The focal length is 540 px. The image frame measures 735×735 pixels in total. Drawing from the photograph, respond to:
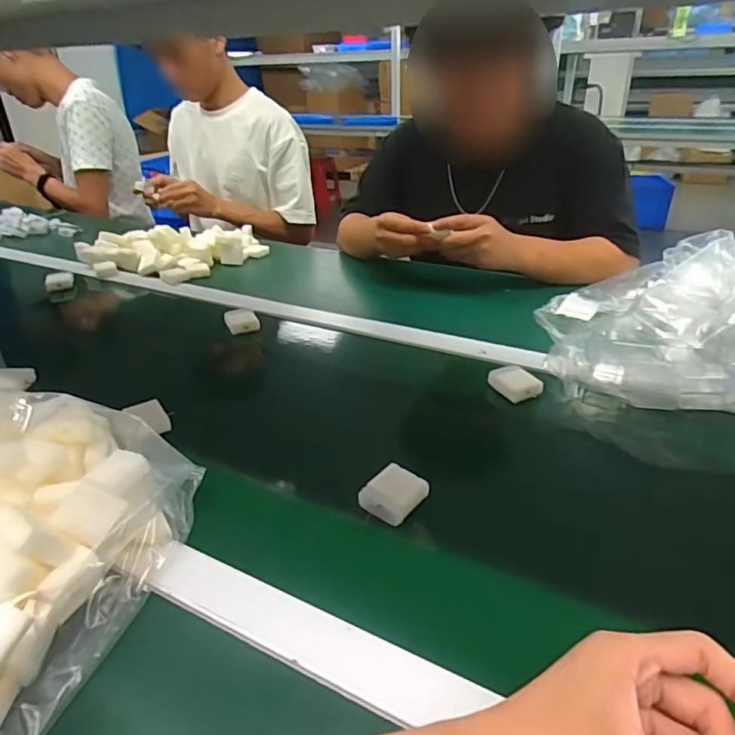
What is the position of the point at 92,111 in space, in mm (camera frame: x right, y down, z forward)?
(-690, -643, 1366)

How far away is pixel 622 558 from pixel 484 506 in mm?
286

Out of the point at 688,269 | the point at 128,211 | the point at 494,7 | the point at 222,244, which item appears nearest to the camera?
the point at 688,269

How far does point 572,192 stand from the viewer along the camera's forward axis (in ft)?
2.951

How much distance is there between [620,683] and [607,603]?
985 mm

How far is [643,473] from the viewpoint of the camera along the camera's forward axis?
1058mm

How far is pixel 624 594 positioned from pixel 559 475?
0.258 m

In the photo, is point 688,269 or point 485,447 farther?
point 485,447

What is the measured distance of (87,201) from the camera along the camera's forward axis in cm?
139.9

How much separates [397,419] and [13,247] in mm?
912

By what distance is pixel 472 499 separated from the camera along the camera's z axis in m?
1.214

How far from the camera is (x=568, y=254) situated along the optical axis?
874 millimetres

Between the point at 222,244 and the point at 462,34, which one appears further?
the point at 222,244

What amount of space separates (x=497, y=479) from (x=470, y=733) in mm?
974

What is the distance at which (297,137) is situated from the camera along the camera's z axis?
3.959ft

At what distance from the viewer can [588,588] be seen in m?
1.112

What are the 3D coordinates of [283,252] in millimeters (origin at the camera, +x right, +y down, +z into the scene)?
(-169, -231, 1092)

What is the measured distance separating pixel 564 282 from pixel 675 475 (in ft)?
1.452

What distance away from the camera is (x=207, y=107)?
123.9 cm

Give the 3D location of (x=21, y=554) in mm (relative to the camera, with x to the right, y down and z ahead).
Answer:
(-203, 109, 319)

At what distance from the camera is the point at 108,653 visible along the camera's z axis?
349 millimetres

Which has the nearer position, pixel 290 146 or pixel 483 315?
pixel 483 315

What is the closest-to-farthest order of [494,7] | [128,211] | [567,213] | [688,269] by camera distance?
[688,269], [494,7], [567,213], [128,211]
